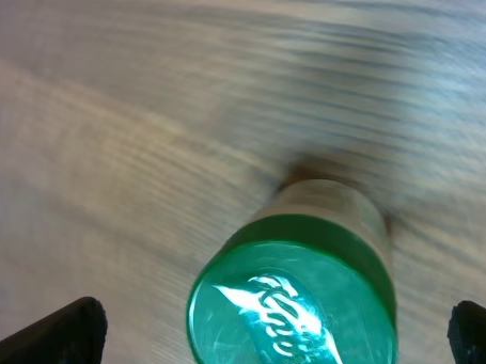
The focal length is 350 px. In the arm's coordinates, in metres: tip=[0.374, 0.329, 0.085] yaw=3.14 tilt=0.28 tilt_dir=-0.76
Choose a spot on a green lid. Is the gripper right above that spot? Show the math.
Green lid: at (292, 311)
Going straight down, the gripper lands at: (289, 305)
Error right in the image ~ 0.001 m
Error up in the image ~ -0.002 m
Image right, in the arm's axes = (cos(yaw), sin(yaw)) = (cos(3.14), sin(3.14)) = (-1.000, 0.002)
Image up, in the arm's axes = (-sin(yaw), cos(yaw)) = (-0.002, -1.000)
Move = error right * image right + error up * image up = 0.001 * (-1.000, 0.002) + (-0.002) * (-0.002, -1.000) = (-0.001, 0.002) m
Target = tip + move = (0.374, 0.329) + (-0.001, 0.002) = (0.373, 0.331) m
Distance to move = sqrt((-0.001)**2 + 0.002**2) = 0.002 m
Lined up (within 0.02 m)? 0.002 < 0.02, so yes
